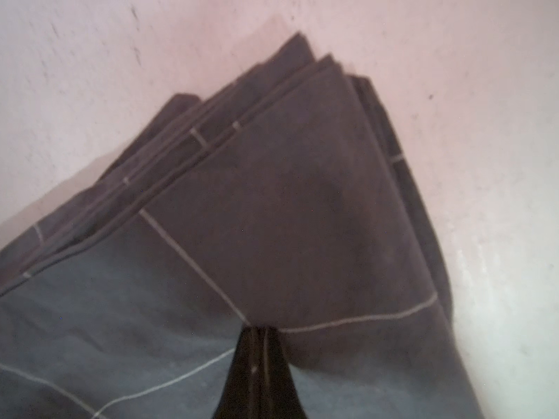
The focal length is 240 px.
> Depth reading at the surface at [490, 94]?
~3 inches
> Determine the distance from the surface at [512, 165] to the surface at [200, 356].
~5 inches
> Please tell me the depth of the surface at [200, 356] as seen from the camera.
~4 inches
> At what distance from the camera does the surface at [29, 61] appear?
~3 inches
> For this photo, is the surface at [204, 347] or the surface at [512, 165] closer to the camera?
the surface at [512, 165]
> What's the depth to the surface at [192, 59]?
~3 inches
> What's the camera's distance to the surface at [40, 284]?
~4 inches
